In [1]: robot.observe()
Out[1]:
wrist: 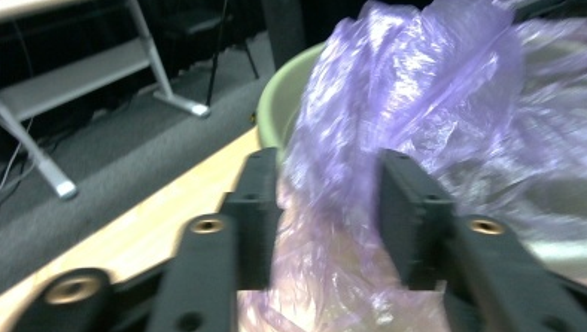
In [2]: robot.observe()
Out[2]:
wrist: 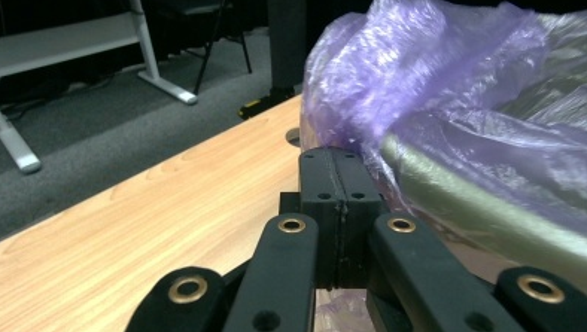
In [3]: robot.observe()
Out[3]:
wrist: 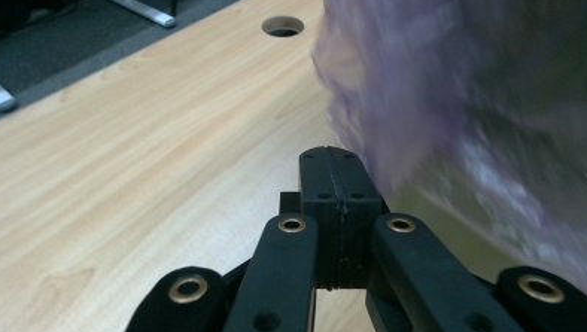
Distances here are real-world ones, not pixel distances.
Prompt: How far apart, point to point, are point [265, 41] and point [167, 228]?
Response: The distance of point [265, 41] from point [167, 228] is about 237 mm.

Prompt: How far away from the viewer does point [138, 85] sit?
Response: The camera depth at point [138, 85] is 312 mm.

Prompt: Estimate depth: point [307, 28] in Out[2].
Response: Point [307, 28] in Out[2] lies at roughly 1410 mm from the camera.

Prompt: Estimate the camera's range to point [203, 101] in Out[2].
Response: Point [203, 101] in Out[2] has a depth from the camera of 1806 mm.

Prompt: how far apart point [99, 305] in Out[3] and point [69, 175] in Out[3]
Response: The real-world distance between point [99, 305] in Out[3] and point [69, 175] in Out[3] is approximately 110 mm.

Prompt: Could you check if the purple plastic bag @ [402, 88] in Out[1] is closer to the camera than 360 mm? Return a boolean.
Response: true

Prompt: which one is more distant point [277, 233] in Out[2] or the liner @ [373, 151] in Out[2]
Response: Comparing point [277, 233] in Out[2] with the liner @ [373, 151] in Out[2], the object at greater depth is the liner @ [373, 151] in Out[2].

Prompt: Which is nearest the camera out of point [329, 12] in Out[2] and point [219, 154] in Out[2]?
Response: For point [329, 12] in Out[2] versus point [219, 154] in Out[2], closer to the camera is point [219, 154] in Out[2].

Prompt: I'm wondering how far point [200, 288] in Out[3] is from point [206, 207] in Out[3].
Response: A string stretched from point [206, 207] in Out[3] to point [200, 288] in Out[3] would measure 172 mm.

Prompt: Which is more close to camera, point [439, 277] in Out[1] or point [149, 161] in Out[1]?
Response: From the camera's viewpoint, the closer of point [439, 277] in Out[1] and point [149, 161] in Out[1] is point [439, 277] in Out[1].

